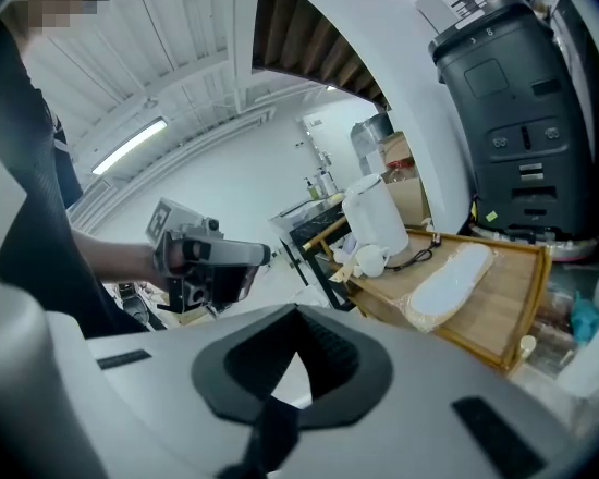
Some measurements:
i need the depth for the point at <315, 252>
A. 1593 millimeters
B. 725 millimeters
B
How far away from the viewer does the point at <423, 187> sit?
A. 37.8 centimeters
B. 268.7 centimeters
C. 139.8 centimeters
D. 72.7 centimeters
D
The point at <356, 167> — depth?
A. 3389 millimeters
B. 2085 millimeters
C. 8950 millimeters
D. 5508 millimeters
A
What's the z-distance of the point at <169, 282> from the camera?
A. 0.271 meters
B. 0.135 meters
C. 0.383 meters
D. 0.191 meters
D
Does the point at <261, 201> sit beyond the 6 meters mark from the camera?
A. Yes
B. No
B
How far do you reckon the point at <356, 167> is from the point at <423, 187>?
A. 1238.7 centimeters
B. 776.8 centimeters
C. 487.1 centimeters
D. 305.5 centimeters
D
